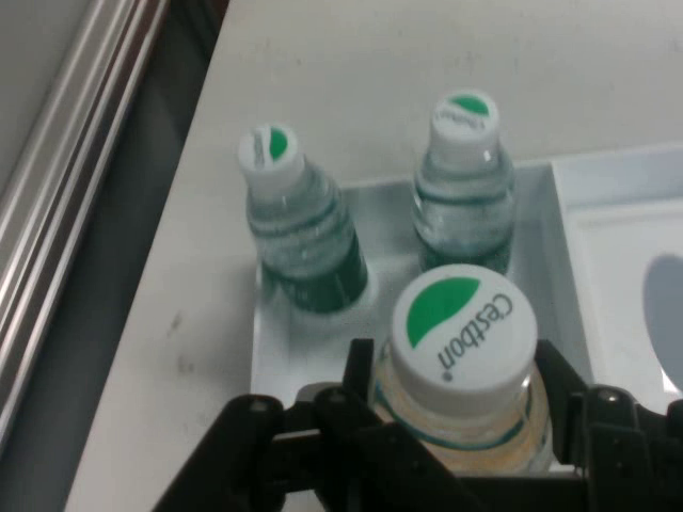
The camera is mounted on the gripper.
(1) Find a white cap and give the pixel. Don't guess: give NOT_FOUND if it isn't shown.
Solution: (462, 323)
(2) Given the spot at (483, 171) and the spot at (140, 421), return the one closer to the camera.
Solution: the spot at (483, 171)
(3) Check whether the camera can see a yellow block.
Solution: nope
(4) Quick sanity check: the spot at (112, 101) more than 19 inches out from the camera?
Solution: yep
